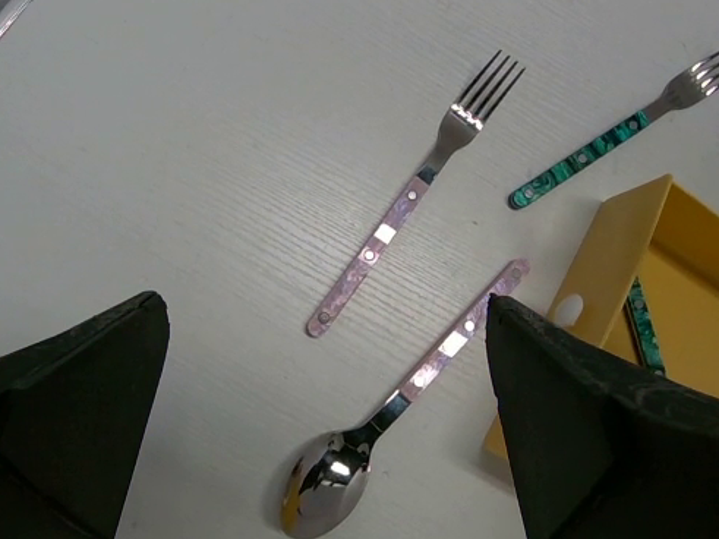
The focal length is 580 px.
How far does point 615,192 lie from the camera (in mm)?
391

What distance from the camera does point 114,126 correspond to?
33.4cm

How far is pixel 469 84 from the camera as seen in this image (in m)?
0.375

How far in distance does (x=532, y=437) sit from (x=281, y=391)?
0.238 m

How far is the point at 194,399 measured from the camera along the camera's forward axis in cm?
32.6

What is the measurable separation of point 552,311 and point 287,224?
0.567 feet

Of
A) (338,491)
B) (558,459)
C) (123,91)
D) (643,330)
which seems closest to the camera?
(558,459)

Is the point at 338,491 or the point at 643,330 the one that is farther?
the point at 643,330

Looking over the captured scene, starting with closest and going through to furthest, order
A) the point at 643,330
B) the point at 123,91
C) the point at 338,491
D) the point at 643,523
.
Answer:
1. the point at 643,523
2. the point at 338,491
3. the point at 123,91
4. the point at 643,330

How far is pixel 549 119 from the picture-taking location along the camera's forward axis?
388mm

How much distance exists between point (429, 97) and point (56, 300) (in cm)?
25.9

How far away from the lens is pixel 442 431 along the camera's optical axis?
35.1cm

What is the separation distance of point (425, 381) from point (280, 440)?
91 millimetres

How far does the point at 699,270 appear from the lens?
0.389 m

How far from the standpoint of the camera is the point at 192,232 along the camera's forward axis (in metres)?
0.335

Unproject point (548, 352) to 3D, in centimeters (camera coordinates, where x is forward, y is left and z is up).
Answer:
(10.3, -3.3, -1.5)

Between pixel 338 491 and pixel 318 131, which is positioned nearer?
pixel 338 491

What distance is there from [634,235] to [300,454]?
228mm

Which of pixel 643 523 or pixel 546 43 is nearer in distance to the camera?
pixel 643 523

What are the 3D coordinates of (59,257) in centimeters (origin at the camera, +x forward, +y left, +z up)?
(32.0, 17.0, 0.7)

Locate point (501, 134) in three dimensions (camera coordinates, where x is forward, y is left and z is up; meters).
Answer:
(0.380, -0.094, 0.090)

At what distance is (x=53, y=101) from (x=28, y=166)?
4.1 centimetres

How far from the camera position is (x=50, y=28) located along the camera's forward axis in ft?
1.093
